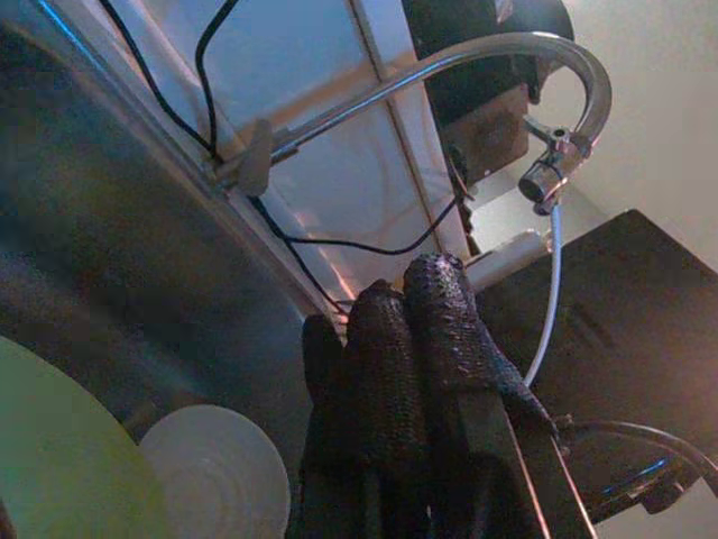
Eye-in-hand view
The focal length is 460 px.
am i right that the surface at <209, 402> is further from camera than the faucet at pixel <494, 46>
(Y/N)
Y
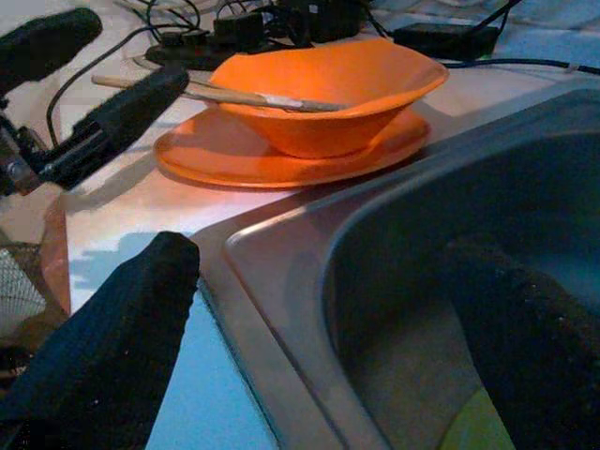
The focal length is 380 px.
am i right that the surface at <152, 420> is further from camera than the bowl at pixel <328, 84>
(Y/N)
N
